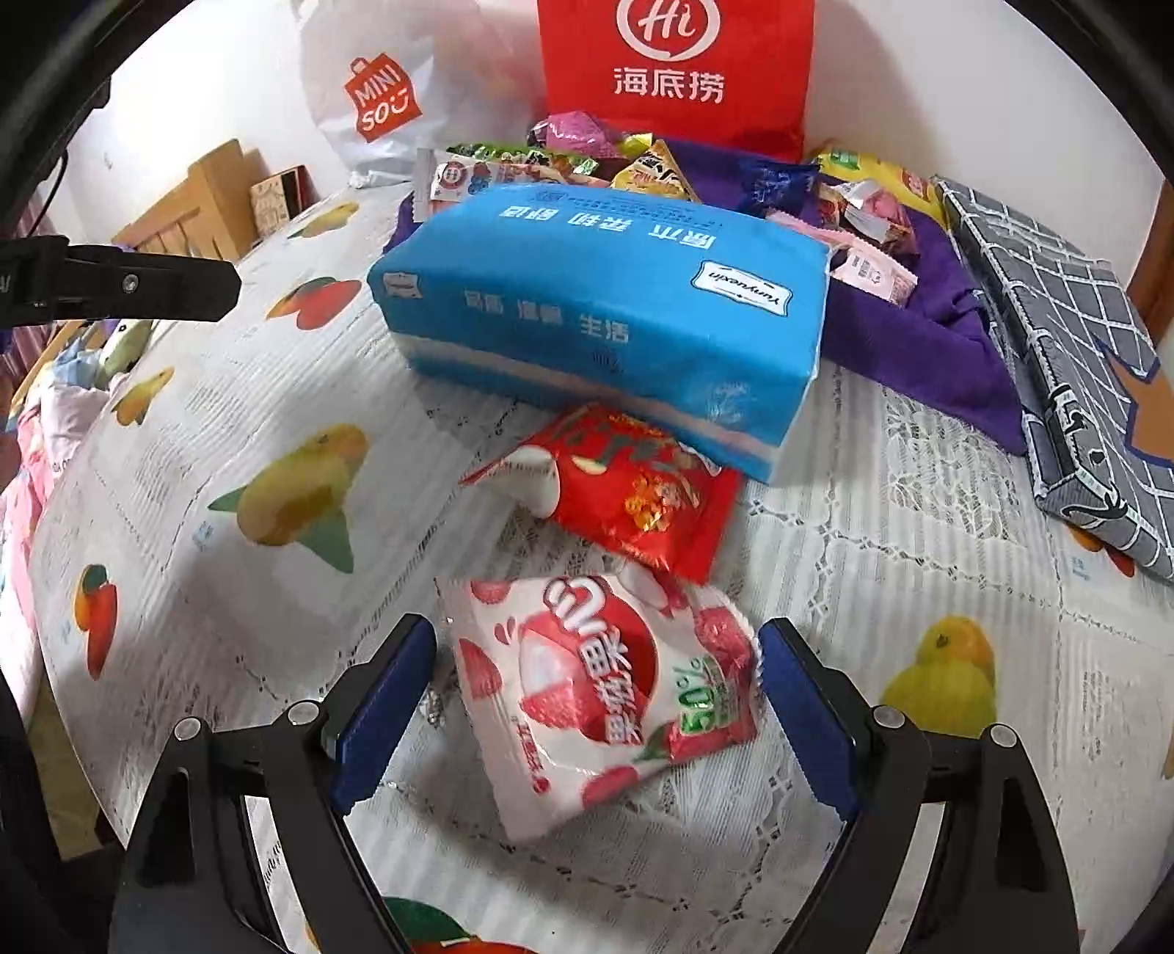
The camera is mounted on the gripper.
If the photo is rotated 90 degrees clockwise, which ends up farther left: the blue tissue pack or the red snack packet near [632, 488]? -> the red snack packet
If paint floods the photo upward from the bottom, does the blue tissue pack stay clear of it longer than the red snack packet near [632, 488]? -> yes
